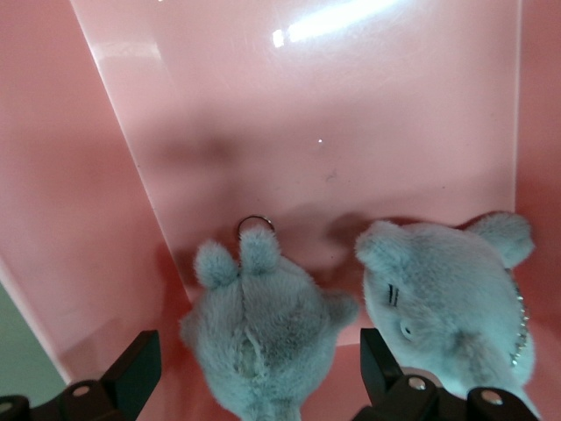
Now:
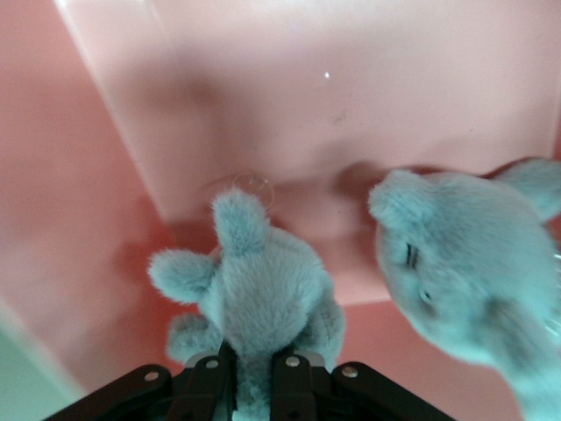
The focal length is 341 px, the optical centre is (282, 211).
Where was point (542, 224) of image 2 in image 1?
[506, 270]
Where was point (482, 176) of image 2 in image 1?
[455, 227]
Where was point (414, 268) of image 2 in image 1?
[395, 306]
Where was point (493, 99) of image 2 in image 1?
[459, 162]
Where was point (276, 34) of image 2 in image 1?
[278, 107]
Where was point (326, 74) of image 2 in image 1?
[319, 140]
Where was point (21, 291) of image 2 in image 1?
[52, 317]
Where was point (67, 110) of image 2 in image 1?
[101, 163]
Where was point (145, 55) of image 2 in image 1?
[169, 120]
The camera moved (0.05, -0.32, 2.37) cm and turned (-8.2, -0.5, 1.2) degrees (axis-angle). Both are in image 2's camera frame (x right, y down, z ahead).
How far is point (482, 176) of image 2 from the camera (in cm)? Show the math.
Match in image 1: (455, 227)
Lens distortion: small
Corrected for the turn = (455, 227) rotated by (8.2, 0.5, -1.2) degrees = (459, 174)
Shift in x = 459 - 482 = -23 px
Pixels from centre = 459 - 282 = 177 px
Depth = (focal length × move right - pixels from centre × move ahead) / shift = (341 × 0.05 - 177 × 2.37) / (-23) = (17.05 - 419.49) / (-23) = -402.44 / (-23) = 17.5 cm
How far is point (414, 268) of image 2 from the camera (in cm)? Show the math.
Match in image 1: (395, 306)
Lens distortion: small
Corrected for the turn = (395, 306) rotated by (8.2, 0.5, -1.2) degrees = (396, 253)
Shift in x = 396 - 414 = -18 px
Pixels from centre = 396 - 282 = 114 px
Depth = (focal length × move right - pixels from centre × move ahead) / shift = (341 × 0.05 - 114 × 2.37) / (-18) = (17.05 - 270.18) / (-18) = -253.13 / (-18) = 14.1 cm
